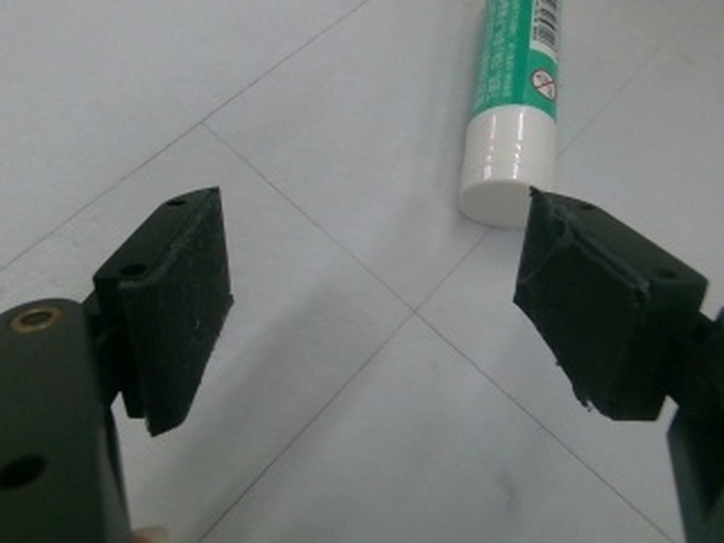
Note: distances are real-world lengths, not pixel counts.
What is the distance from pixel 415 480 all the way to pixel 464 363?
0.034 metres

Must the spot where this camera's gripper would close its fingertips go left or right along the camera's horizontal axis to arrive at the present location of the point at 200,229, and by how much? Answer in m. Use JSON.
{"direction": "left", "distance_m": 0.031}

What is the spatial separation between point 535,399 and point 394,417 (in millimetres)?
39

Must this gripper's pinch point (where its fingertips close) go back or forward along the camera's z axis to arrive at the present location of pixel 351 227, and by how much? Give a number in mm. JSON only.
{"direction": "forward", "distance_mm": 42}

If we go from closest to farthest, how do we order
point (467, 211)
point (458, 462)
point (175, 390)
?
point (175, 390)
point (458, 462)
point (467, 211)

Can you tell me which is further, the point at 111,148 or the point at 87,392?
the point at 111,148

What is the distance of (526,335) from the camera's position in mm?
141

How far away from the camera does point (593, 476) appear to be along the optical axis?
128 mm

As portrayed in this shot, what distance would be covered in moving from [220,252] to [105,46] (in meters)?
0.113

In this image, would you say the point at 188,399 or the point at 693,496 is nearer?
the point at 693,496

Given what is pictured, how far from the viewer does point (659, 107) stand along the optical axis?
0.574 feet

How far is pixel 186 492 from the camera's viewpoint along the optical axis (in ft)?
0.389

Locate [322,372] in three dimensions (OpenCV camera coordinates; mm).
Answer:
(-11, 27, 132)

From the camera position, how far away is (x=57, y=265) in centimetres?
13.7

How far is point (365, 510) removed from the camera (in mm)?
121

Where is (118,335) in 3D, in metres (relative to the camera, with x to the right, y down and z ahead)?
(-0.039, 0.010, 0.077)

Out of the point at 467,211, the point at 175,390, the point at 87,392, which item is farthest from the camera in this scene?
the point at 467,211

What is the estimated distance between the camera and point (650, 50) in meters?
0.184

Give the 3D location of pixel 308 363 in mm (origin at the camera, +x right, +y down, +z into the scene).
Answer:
(-15, 25, 133)

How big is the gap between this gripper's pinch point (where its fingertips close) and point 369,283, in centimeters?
3.6

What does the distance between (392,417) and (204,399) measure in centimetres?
5.0

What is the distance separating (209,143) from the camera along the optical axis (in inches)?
6.17

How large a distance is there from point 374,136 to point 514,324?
7.4 centimetres

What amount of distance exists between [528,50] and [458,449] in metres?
0.115

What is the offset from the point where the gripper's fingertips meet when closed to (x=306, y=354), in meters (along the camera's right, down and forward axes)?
(-0.015, 0.027, 0.026)

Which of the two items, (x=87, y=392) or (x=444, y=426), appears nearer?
(x=87, y=392)

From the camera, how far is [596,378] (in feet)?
0.278
